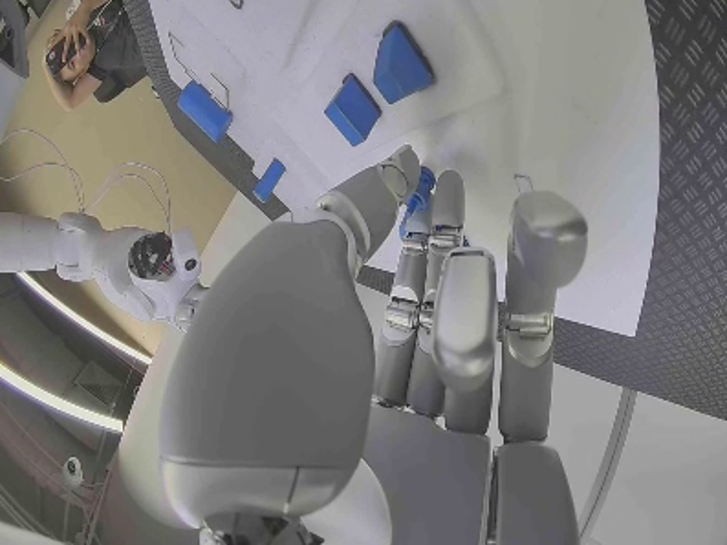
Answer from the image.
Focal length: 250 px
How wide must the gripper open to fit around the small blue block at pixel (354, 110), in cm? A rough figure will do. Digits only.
2

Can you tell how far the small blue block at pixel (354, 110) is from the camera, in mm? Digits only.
106

